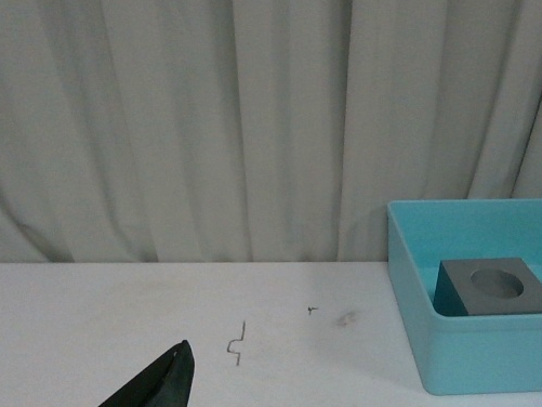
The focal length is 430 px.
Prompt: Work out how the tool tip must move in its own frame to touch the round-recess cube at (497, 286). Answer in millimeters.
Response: 171 millimeters to the right, then 176 millimeters down, then 287 millimeters forward

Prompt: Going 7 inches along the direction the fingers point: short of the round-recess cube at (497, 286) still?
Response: yes

